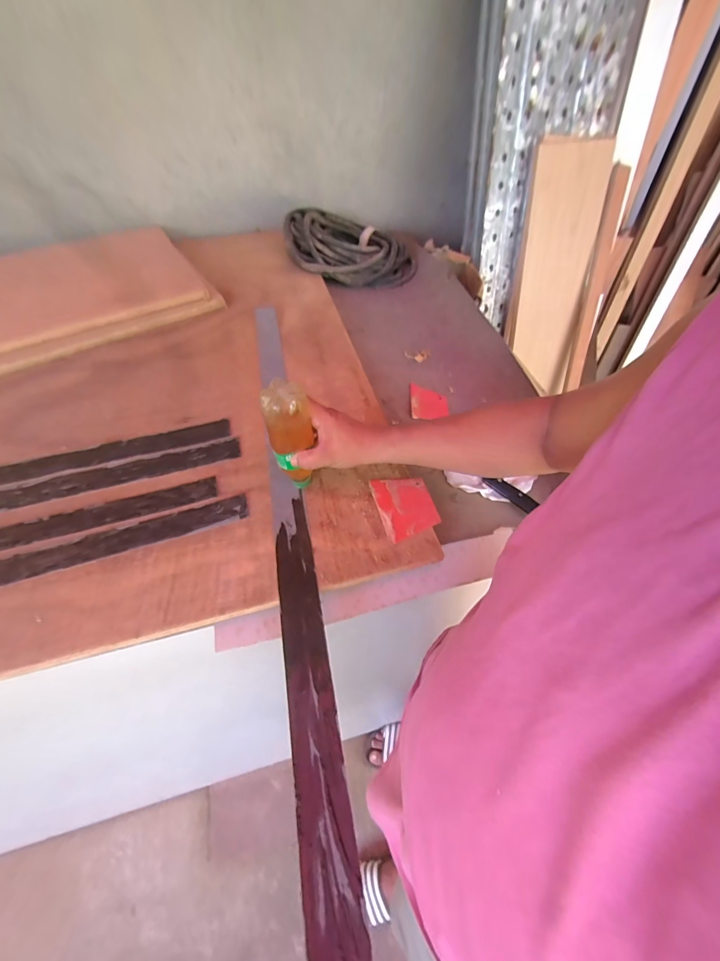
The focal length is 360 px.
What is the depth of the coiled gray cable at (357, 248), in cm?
104.4
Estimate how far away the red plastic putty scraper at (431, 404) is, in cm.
76.1
